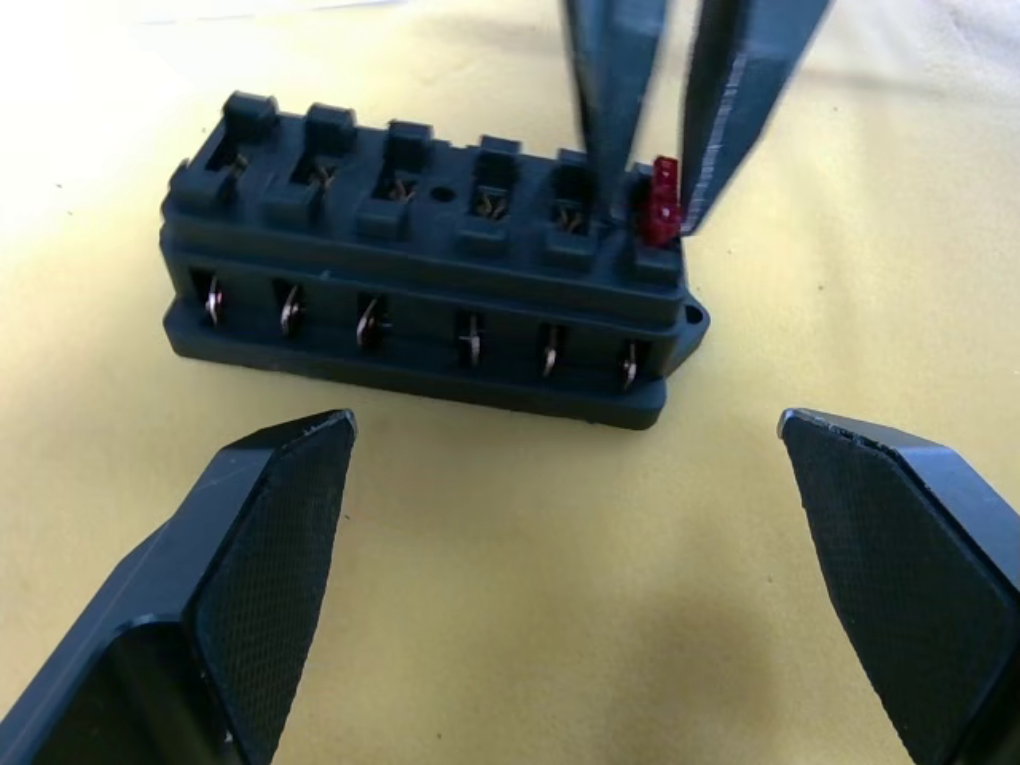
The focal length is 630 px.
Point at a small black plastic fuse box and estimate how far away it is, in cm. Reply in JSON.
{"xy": [391, 258], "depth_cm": 10.9}
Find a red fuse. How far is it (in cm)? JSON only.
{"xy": [660, 219], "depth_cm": 10.7}
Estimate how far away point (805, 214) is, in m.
0.163
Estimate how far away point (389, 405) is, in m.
0.125
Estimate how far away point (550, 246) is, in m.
0.106
